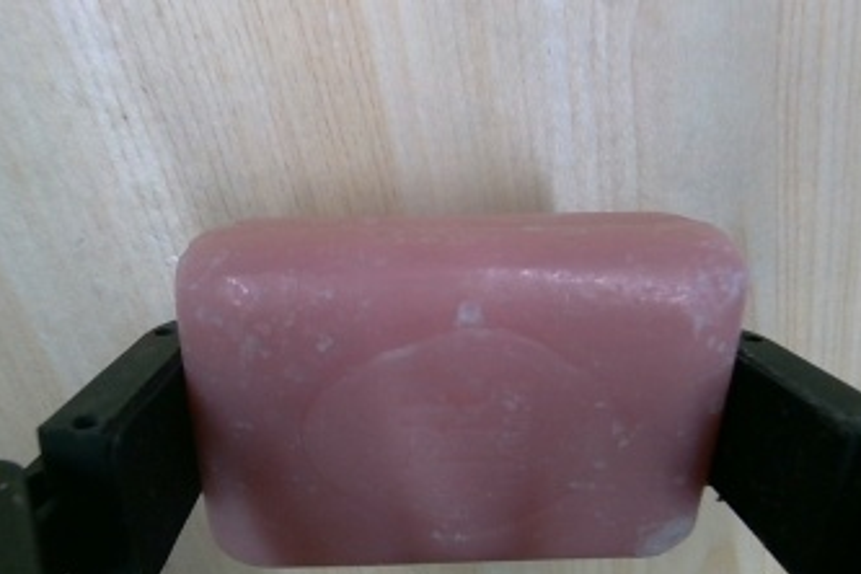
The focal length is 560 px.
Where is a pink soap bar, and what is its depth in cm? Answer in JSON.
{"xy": [456, 371], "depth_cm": 7.4}
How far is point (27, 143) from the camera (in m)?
0.104
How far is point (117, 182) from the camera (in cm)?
10.8
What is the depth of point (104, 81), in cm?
10.2
